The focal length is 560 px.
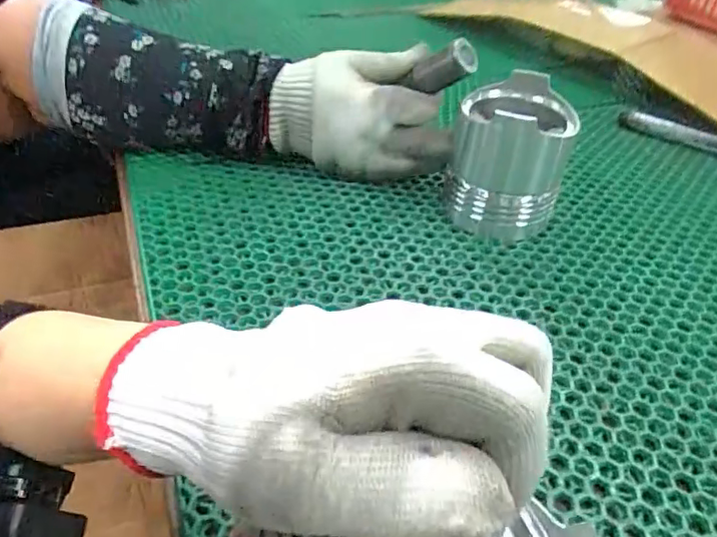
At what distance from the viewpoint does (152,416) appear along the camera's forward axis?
17.4 cm

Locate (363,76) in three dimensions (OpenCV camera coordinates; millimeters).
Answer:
(3, -142, 414)

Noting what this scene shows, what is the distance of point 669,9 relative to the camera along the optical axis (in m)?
0.796

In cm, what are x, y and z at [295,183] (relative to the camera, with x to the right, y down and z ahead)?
(-5.1, -6.8, 45.3)

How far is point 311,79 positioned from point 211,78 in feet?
0.246

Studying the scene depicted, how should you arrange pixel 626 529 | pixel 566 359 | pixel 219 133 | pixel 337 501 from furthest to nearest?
pixel 219 133 → pixel 566 359 → pixel 626 529 → pixel 337 501

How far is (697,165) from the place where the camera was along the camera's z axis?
512mm

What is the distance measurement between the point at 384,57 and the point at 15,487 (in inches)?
13.82

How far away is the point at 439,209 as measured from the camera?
0.433m

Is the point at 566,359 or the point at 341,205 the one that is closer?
the point at 566,359

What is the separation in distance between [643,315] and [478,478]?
10.87 inches

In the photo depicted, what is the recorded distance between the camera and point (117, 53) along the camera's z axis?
0.407 metres

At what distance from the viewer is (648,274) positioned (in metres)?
0.391

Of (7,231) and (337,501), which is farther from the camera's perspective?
(7,231)

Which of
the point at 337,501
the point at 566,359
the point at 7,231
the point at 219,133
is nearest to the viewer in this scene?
the point at 337,501

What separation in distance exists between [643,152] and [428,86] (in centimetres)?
24.9

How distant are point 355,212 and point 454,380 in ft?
0.982

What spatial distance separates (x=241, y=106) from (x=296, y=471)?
0.349 m

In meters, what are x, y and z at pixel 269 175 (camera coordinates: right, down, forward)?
(-0.073, -0.076, 0.458)

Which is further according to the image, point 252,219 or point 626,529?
point 252,219

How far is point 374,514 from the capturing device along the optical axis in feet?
0.433

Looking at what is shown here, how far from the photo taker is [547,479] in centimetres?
27.1

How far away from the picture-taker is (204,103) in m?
0.425
